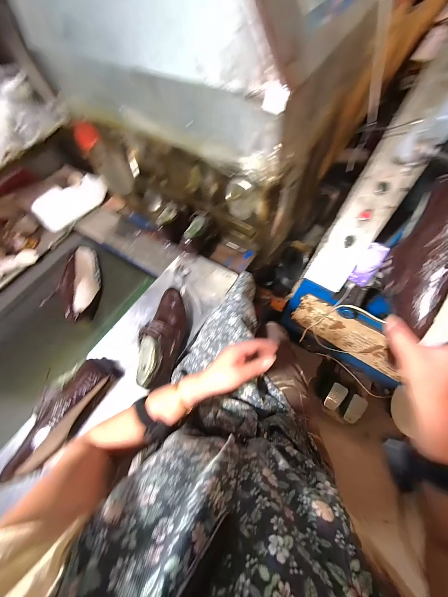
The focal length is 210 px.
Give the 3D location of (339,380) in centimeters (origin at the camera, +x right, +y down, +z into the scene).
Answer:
(64.1, 45.3, 116.8)

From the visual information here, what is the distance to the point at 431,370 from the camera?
28.2 centimetres

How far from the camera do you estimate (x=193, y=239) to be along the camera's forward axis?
0.705 metres

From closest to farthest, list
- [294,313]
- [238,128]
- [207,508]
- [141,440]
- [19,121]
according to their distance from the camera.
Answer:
[207,508]
[141,440]
[238,128]
[19,121]
[294,313]

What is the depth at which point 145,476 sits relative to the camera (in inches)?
9.08

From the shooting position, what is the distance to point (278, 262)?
1133mm

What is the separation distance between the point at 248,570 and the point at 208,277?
601 millimetres

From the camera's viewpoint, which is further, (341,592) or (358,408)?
(358,408)

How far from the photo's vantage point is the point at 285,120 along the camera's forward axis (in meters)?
0.380

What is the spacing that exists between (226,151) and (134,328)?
536 mm

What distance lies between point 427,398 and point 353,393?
1007 mm

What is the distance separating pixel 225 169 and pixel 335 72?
0.301m

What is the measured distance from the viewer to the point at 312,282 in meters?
0.820

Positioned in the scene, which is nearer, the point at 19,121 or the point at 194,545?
the point at 194,545

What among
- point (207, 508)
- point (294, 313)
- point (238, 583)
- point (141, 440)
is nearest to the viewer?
point (238, 583)

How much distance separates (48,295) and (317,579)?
3.162 feet

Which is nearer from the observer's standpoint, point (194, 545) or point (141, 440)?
point (194, 545)

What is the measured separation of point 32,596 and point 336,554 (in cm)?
21.2

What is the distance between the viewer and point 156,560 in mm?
148

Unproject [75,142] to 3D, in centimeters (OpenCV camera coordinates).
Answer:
(-50.1, -52.7, 71.2)

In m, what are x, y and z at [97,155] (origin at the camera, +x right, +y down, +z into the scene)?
(-0.459, -0.519, 0.767)

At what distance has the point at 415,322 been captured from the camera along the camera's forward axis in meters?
0.289

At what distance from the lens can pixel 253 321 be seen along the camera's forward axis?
0.615 metres
